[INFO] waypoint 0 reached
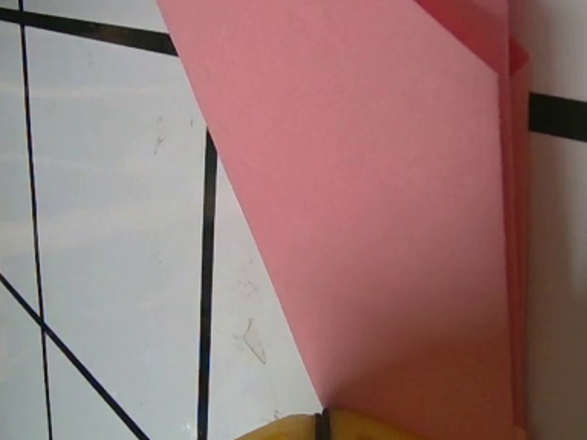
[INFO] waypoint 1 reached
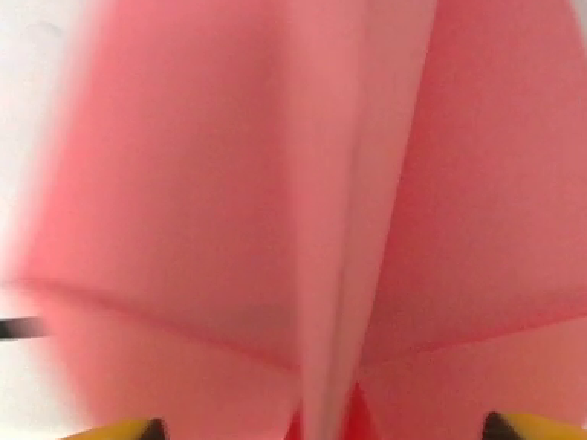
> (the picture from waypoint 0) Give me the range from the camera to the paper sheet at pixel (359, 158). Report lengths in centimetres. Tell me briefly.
Estimated at 7.6 cm.
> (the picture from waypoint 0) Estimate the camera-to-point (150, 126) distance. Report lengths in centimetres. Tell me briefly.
12.9 cm.
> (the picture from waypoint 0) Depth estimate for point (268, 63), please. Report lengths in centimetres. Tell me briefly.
Approximately 8.5 cm.
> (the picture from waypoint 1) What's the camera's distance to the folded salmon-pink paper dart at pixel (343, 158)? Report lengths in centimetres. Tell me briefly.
The camera is 12.0 cm from the folded salmon-pink paper dart at pixel (343, 158).
